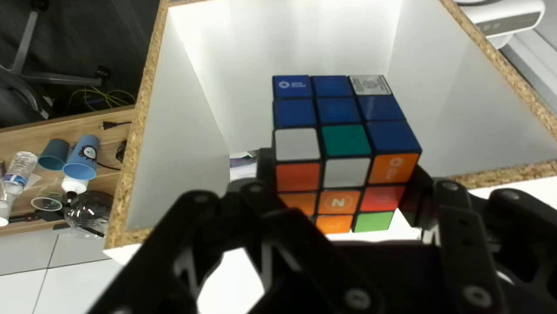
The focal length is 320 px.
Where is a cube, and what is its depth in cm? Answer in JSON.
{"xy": [397, 148], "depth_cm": 13.4}
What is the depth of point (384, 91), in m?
0.160
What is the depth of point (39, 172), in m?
1.048
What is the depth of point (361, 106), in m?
0.153
